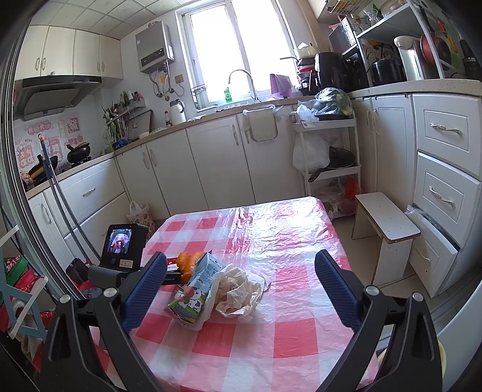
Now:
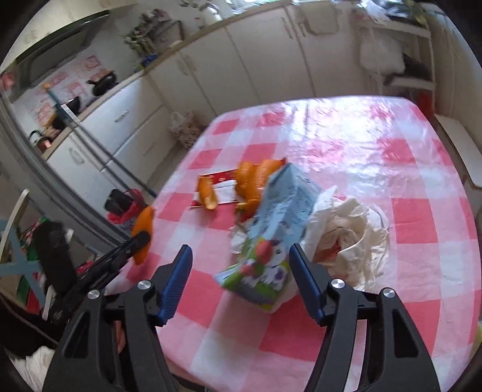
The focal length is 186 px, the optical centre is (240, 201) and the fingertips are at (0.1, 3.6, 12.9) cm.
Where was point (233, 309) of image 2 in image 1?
[176, 332]
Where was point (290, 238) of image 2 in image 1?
[203, 287]
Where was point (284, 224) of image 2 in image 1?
[200, 280]
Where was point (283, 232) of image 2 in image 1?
[199, 284]
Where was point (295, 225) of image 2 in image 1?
[206, 282]
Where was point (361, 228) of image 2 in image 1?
[242, 282]
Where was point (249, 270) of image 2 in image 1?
[181, 299]
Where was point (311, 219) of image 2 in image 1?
[213, 279]
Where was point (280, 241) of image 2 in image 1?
[197, 288]
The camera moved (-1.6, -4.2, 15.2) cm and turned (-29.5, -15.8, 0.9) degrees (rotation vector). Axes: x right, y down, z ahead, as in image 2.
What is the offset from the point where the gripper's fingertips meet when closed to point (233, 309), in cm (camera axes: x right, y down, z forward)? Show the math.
Same point in image 1: (176, 332)
Lens distortion: too large to triangulate
Estimated depth ≈ 15.9 cm
Right of the camera ≈ -0.7 cm
Down from the camera ≈ 10.5 cm
Offset = (right, down, depth) - fingertips = (-0.7, 10.5, 15.9) - (0.1, 3.6, 12.9) = (-0.8, 6.9, 3.0) cm
Between the fingers? no
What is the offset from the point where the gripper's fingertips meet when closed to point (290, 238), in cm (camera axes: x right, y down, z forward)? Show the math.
Same point in image 1: (203, 287)
Lens distortion: too large to triangulate
Estimated depth ≈ 13.3 cm
Right of the camera = (x - centre x) × depth / focal length = (290 - 240) × 13.3 / 186 = 3.6 cm
Down from the camera = (y - centre y) × depth / focal length = (238 - 201) × 13.3 / 186 = 2.6 cm
Offset = (right, down, depth) - fingertips = (3.6, 2.6, 13.3) - (0.1, 3.6, 12.9) = (3.5, -1.0, 0.4) cm
Between the fingers? maybe
